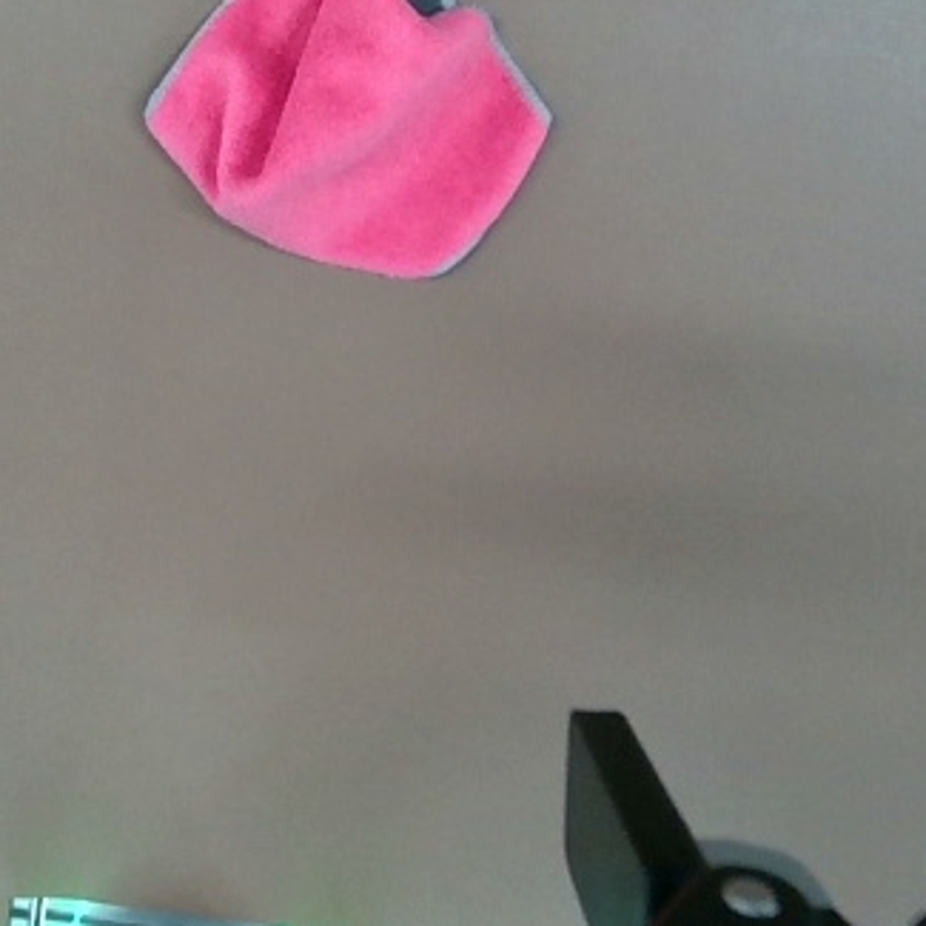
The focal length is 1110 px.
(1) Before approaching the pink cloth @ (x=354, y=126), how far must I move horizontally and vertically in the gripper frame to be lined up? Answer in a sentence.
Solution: Shift 28 mm to the right and 115 mm up.
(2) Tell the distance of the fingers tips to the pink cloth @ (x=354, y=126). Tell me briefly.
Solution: Approximately 395 mm.
